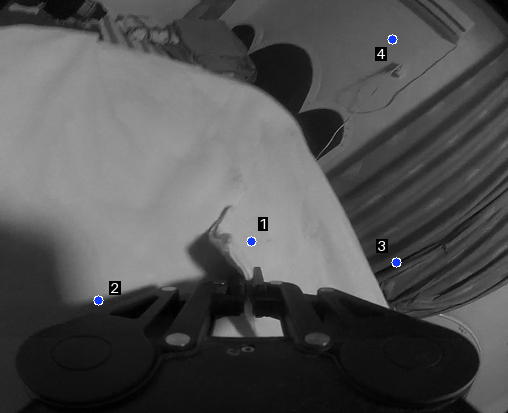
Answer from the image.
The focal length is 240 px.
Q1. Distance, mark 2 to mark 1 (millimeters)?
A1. 104 mm

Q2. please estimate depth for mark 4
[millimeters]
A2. 1060 mm

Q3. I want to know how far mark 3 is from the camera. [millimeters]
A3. 1316 mm

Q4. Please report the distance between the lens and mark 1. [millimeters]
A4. 160 mm

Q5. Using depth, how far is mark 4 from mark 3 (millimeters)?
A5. 1574 mm

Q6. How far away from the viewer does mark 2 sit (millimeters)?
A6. 82 mm

